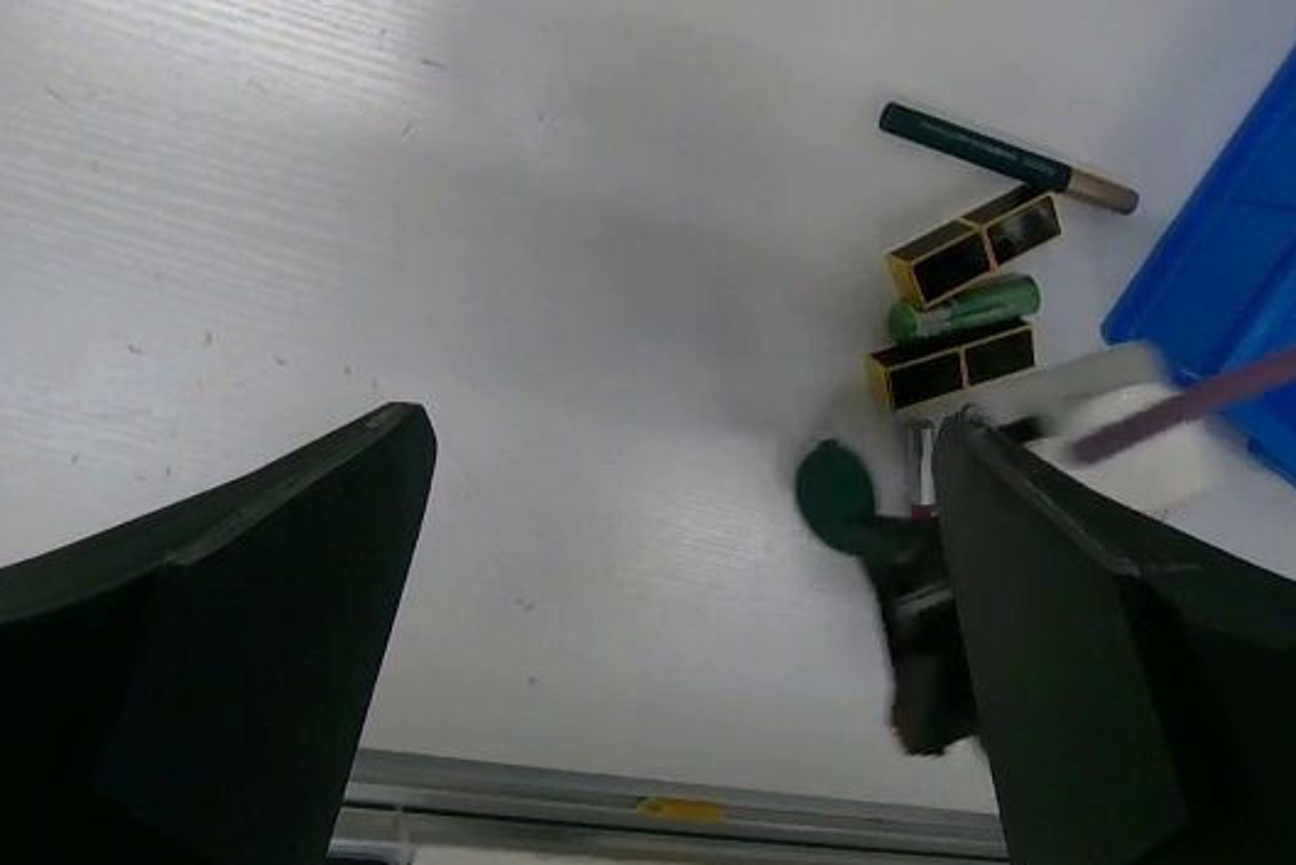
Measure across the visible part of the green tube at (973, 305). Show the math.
Actual size: about 6.9 cm
Edges: (889, 327), (1036, 290)
Apparent size = sqrt((1036 - 889)^2 + (327 - 290)^2) = 152 px
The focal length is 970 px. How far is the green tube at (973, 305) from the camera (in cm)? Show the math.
Distance from the camera = focal length * actual size / apparent size = 970 * 6.9 / 152 = 44.0 cm
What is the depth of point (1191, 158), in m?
0.454
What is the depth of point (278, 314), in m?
0.369
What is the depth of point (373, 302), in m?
0.376
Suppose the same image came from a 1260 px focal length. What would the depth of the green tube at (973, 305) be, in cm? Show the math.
Distance from the camera = focal length * actual size / apparent size = 1260 * 6.9 / 152 = 57.2 cm
